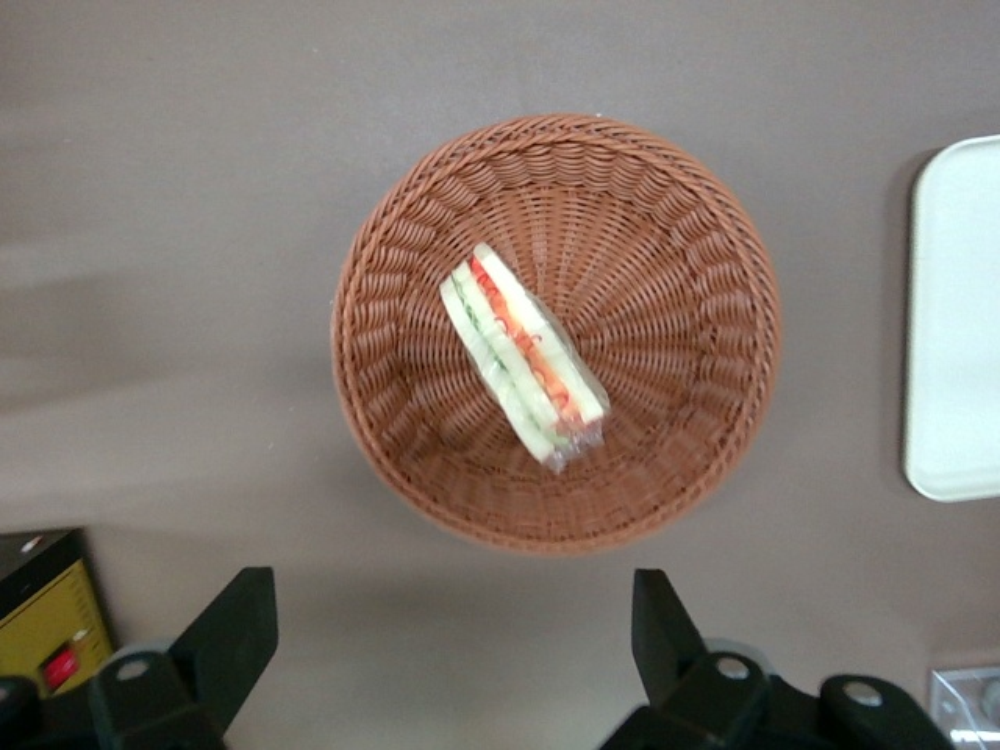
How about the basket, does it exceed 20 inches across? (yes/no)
no
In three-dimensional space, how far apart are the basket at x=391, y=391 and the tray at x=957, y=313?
16.3 inches
